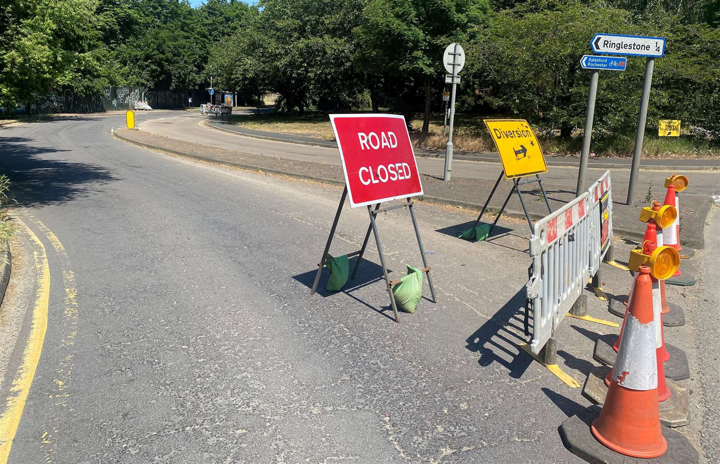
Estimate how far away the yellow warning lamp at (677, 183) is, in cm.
727.3
